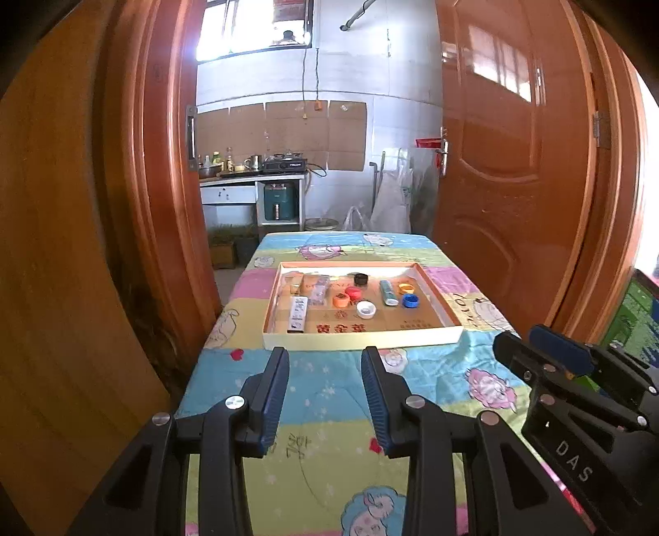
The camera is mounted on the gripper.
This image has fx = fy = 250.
Which is nearer in depth, the white cap seen at [365, 309] or the cartoon-print cloth seen at [330, 392]? -> The nearer one is the cartoon-print cloth.
I want the depth gap: how far behind point [298, 467] is the blue cap seen at [410, 301] in cm? -> Around 24.9 cm deeper.
Farther one, point [257, 259] or the black cap seen at [361, 278]? -> That would be point [257, 259].
